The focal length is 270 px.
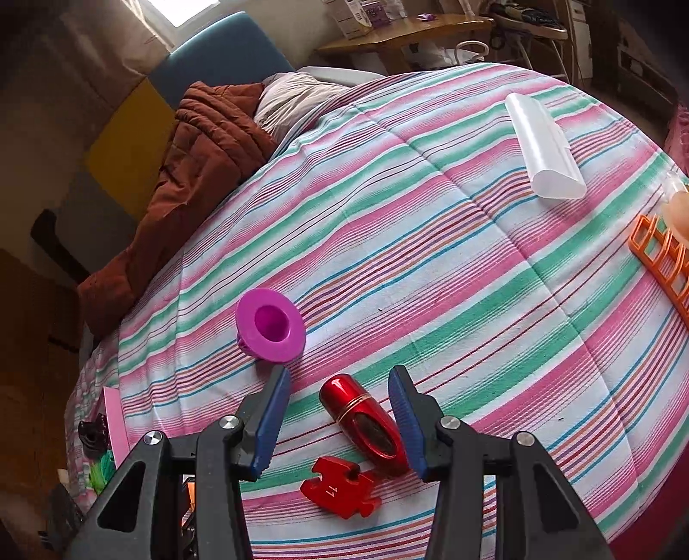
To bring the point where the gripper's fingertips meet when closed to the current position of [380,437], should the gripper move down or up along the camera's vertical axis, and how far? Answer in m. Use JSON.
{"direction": "down", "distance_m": 0.035}

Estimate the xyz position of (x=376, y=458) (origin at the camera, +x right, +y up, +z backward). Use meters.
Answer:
(0.020, -0.082, -0.120)

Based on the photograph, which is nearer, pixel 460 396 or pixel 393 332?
pixel 460 396

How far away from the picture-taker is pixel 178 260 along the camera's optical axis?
1.125ft

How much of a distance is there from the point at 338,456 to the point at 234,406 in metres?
0.102

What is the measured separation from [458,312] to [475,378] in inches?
1.73

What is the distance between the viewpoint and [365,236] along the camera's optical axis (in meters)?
0.214

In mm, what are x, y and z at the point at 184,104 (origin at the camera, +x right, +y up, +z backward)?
(-314, 402, -359)

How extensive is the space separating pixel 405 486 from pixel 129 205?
105.5 centimetres

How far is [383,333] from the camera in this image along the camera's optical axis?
17.4 cm

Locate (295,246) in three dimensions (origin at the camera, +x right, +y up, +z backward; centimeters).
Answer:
(-4.1, 5.1, -24.5)

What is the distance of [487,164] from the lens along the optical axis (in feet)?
0.621

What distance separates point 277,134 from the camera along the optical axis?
15.13 inches

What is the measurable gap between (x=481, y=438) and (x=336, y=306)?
0.144 meters

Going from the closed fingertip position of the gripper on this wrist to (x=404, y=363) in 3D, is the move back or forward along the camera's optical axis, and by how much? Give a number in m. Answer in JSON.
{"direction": "forward", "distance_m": 0.030}

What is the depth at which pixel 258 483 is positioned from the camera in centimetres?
16.0

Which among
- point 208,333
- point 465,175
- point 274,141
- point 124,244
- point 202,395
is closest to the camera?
point 465,175

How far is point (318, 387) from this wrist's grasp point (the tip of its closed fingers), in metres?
0.056

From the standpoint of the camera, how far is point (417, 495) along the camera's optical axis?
11.8cm

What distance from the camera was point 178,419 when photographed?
221 mm

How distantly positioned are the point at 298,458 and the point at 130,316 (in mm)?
404

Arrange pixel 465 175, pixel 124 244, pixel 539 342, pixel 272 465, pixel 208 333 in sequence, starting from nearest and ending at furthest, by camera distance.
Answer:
pixel 539 342 → pixel 272 465 → pixel 465 175 → pixel 208 333 → pixel 124 244

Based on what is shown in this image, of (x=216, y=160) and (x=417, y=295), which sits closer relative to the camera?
(x=417, y=295)

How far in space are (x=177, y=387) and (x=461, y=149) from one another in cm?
38.2

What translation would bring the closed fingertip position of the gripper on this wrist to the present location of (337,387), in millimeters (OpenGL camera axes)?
(-2, -14, -18)

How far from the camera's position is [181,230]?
340 millimetres

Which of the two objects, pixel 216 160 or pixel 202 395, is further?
pixel 216 160
